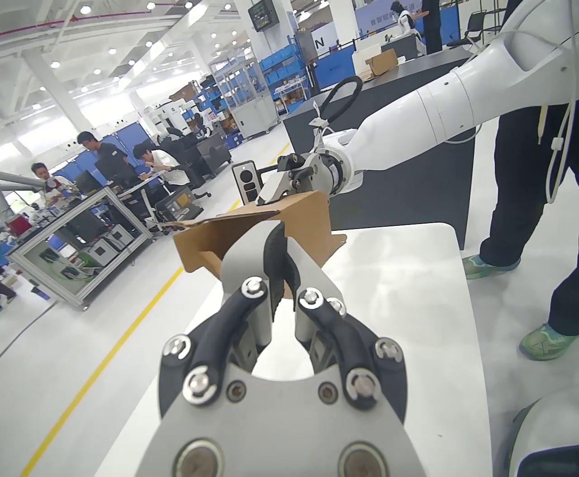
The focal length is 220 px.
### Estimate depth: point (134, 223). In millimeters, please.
2794

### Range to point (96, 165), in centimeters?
257.2

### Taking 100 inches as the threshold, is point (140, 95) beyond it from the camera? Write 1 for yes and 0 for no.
1

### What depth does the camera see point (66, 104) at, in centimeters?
388.3

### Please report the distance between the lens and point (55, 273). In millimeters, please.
2156

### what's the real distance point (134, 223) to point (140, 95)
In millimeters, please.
4888

